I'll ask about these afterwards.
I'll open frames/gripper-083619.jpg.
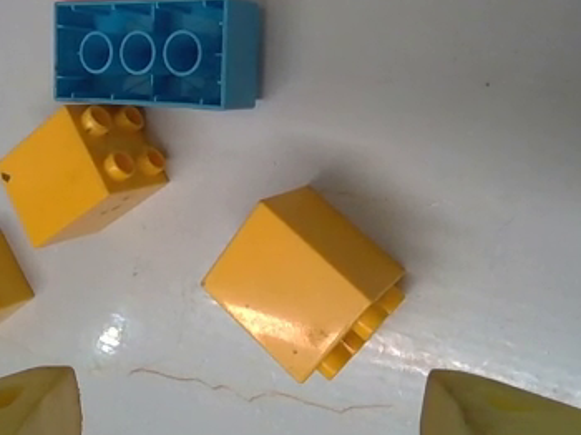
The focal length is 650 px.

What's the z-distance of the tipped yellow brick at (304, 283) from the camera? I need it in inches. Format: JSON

{"result_in": 6.6}

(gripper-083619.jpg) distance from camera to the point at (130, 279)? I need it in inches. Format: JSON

{"result_in": 9.1}

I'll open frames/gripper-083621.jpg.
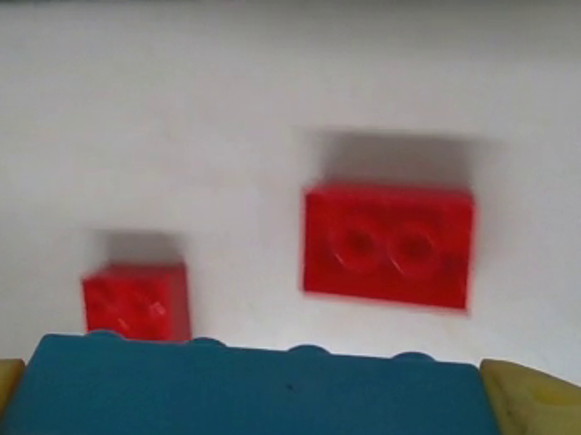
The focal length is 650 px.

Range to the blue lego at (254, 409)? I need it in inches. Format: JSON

{"result_in": 3.3}

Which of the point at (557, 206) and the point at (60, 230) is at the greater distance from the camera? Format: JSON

{"result": "point at (60, 230)"}

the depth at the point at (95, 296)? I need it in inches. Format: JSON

{"result_in": 8.5}

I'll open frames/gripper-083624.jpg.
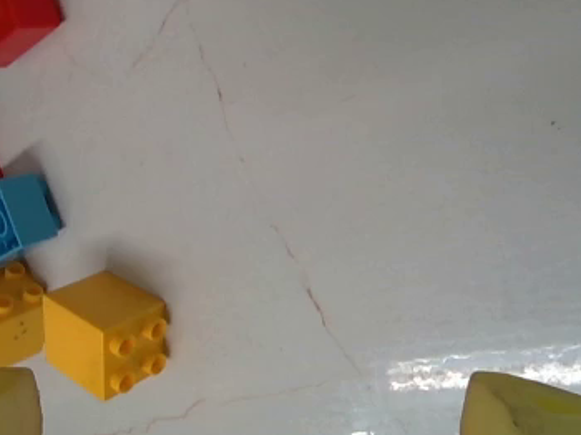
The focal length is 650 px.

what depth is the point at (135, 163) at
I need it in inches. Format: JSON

{"result_in": 9.8}

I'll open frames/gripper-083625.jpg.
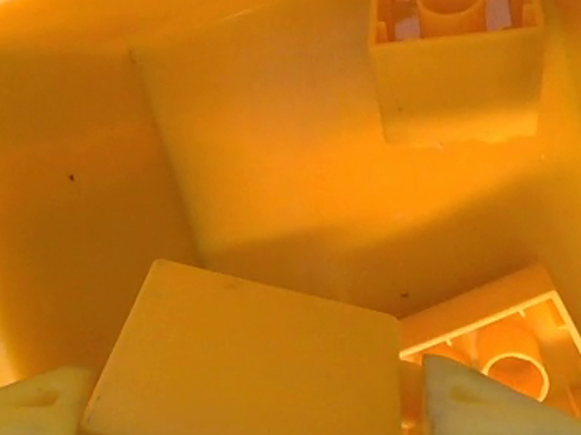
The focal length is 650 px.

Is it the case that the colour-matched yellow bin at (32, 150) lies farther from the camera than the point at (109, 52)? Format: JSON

{"result": false}

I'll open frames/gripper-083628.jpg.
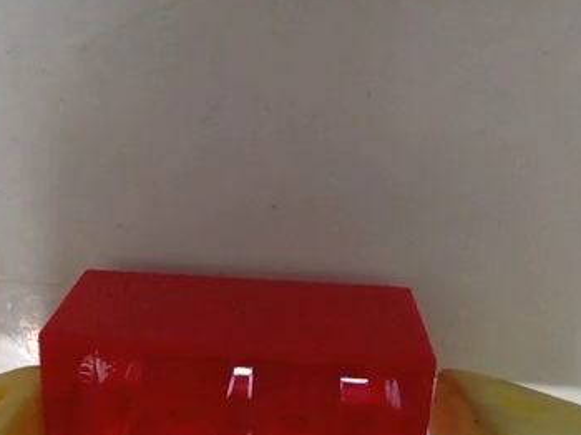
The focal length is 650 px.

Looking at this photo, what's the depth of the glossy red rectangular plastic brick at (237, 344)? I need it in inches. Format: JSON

{"result_in": 3.2}

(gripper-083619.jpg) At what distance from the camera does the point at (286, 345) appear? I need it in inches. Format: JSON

{"result_in": 6.8}

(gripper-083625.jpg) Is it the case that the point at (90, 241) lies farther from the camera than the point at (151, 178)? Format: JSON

{"result": false}

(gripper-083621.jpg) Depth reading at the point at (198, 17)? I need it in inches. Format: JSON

{"result_in": 8.2}

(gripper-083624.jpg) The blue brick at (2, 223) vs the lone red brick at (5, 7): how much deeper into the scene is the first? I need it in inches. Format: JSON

{"result_in": 2.0}

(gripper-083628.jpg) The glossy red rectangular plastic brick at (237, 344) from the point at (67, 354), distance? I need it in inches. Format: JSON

{"result_in": 0.8}

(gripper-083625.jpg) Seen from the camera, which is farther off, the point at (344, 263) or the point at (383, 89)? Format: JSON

{"result": "point at (344, 263)"}

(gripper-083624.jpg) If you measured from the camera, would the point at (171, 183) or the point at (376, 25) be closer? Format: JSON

{"result": "point at (376, 25)"}

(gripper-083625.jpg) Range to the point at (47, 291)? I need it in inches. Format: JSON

{"result_in": 4.5}

